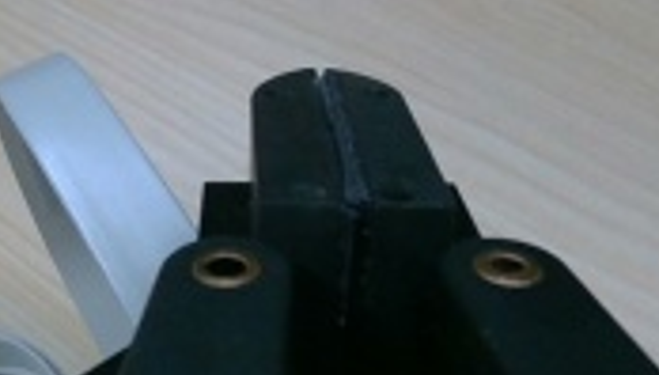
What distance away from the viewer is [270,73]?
331mm

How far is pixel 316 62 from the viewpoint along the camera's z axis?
0.334 m

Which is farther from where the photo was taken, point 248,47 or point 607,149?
point 248,47

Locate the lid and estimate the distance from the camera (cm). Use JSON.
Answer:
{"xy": [73, 191], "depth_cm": 8.4}

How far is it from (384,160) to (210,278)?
2.5 cm

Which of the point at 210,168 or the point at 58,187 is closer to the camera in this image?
the point at 58,187

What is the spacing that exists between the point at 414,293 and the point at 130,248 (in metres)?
0.027

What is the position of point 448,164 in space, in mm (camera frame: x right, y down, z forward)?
(43, -9, 310)

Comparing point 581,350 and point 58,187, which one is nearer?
point 581,350

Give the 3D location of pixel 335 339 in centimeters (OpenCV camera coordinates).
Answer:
(0.0, 1.5, 8.6)

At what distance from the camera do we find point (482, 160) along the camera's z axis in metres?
0.311

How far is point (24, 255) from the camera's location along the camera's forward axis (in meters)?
0.288

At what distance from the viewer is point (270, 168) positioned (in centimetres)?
8.6

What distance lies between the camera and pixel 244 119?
0.319 meters

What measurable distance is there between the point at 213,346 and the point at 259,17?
0.970ft

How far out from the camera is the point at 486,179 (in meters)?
0.307

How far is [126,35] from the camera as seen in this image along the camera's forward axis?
1.115 ft
